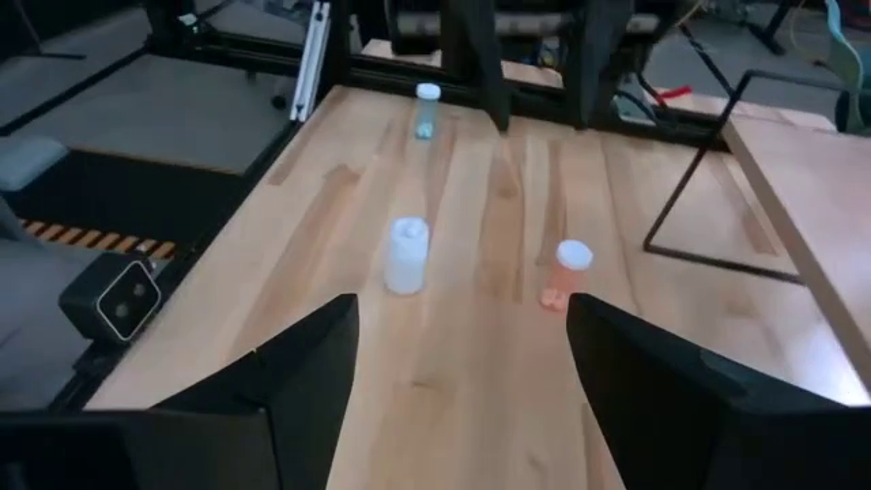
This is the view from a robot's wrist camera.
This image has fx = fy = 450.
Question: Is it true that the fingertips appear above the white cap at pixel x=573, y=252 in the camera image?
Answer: No.

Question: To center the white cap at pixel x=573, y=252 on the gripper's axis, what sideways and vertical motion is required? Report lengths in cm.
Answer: The in-plane displacement from the gripper axis to the white cap at pixel x=573, y=252 amounts to 9.4 cm right and 6.8 cm down.

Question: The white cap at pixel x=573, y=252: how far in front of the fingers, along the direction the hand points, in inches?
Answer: About 8.4 in, forward only.

